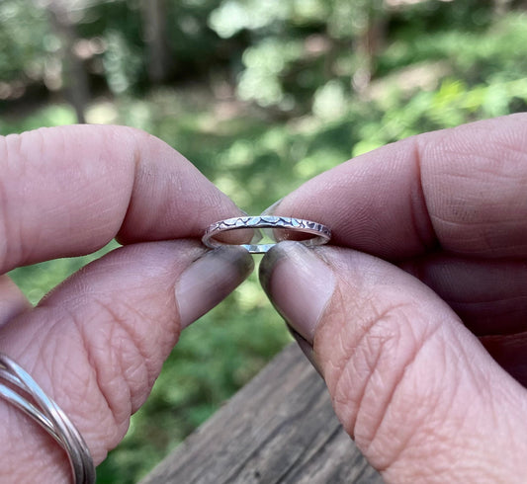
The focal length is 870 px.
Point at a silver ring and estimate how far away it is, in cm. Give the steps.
Pixel: (264, 224)
Endpoints: (205, 232), (330, 230)
Size in the image = sqrt((330 - 205)^2 + (232 - 230)^2) = 125 px
Physical size ≈ 1.9 cm
Depth = focal length * physical size / size in the image = 870 * 1.9 / 125 = 13.2 cm
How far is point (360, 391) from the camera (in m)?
0.114
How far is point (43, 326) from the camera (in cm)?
11.6
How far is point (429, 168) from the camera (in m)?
0.140
